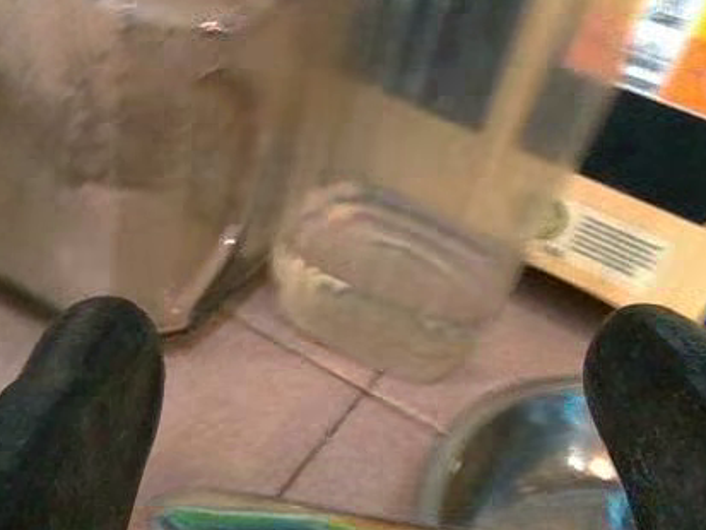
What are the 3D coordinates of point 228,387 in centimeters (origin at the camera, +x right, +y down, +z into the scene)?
(-3.9, 3.8, 21.0)

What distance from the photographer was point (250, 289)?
0.809 feet

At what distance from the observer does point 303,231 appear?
0.223 meters

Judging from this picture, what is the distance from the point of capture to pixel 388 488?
19.1 centimetres

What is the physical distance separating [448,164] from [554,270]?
87 mm

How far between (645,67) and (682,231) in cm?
5.7

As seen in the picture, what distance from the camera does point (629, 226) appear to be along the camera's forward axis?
248 mm

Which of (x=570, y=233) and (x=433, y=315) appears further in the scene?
(x=570, y=233)

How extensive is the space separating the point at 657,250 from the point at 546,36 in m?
0.097

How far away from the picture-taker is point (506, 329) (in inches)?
10.44

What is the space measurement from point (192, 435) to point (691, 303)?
0.590ft

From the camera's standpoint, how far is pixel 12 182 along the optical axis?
189 millimetres

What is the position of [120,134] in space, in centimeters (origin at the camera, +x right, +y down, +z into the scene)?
(-5.7, -3.2, 16.9)

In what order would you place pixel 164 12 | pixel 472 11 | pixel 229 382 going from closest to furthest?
pixel 164 12 → pixel 472 11 → pixel 229 382

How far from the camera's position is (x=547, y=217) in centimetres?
25.3

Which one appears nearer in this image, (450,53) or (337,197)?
(450,53)

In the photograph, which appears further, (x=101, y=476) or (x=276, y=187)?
(x=276, y=187)

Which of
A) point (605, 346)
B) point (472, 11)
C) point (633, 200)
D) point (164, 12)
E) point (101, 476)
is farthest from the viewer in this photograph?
point (633, 200)

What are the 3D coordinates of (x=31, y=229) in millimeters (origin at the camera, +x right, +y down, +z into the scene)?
(-92, -10, 195)

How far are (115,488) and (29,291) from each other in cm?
15.2

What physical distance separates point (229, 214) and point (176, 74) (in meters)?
0.045

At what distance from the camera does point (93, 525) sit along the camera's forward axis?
0.072 metres

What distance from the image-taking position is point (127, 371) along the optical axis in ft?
0.273
